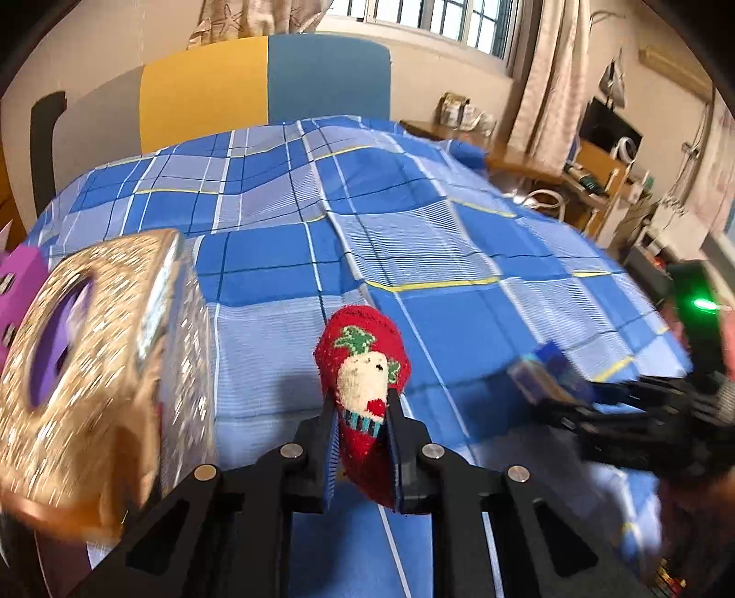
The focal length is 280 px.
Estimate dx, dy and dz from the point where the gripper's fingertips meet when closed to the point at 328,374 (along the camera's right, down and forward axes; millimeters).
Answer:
(-13, -13, -17)

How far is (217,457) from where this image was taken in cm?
14.6

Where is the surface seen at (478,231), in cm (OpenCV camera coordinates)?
(16.4, -12.5, 35.5)

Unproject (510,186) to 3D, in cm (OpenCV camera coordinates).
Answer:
(54.0, -49.0, 83.3)

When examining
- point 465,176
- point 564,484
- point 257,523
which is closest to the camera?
point 257,523

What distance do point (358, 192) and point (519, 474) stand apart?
1.377 feet

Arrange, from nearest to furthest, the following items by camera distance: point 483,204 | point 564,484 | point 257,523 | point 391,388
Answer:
point 257,523 → point 391,388 → point 564,484 → point 483,204

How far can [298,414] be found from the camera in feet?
0.58

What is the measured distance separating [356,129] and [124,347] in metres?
0.60

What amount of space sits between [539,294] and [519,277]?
3.4 centimetres

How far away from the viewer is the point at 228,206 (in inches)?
15.94

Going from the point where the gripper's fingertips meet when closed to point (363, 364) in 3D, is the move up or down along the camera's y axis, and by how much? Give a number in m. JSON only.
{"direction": "up", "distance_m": 0.019}

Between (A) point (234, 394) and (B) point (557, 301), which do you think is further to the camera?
(B) point (557, 301)

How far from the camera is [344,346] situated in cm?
11.6

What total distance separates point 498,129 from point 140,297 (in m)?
1.67

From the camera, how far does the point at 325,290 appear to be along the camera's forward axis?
0.847 feet

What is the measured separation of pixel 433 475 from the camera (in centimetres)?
6.8

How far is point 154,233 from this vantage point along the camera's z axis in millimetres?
132

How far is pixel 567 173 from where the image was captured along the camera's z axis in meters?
1.10

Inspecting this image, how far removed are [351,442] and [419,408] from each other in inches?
4.27

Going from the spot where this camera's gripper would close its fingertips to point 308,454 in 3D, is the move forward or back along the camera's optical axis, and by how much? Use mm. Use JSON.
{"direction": "back", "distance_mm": 56}

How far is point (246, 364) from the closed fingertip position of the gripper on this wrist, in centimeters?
10.8

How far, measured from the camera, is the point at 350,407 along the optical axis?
3.75 inches

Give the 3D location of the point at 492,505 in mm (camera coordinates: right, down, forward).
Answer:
(36, 51, 60)

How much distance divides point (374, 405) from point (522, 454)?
0.15 m

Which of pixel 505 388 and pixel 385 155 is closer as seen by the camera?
pixel 505 388

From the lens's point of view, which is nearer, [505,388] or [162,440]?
[162,440]
